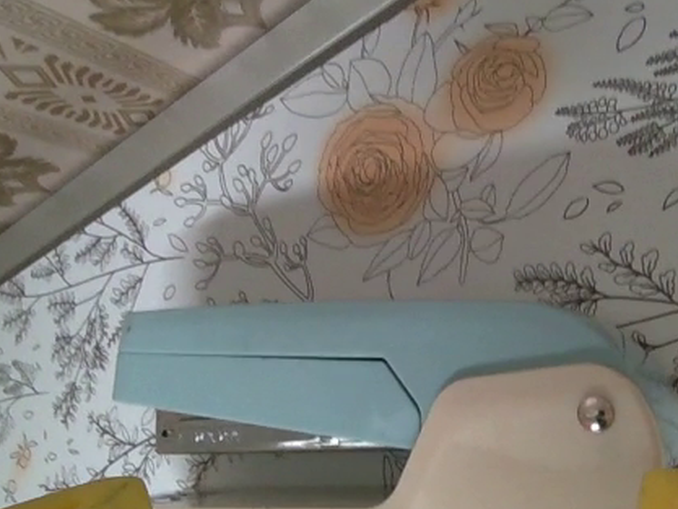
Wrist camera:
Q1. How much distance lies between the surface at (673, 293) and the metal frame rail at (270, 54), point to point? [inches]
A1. 5.7 inches.

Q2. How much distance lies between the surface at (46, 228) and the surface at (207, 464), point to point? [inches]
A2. 5.6 inches.

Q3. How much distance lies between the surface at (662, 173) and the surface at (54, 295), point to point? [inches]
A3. 9.1 inches.

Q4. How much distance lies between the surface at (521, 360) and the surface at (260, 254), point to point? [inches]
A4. 4.2 inches.

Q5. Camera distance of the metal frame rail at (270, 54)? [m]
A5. 0.212 metres.

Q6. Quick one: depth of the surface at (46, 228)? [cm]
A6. 28.7 centimetres.

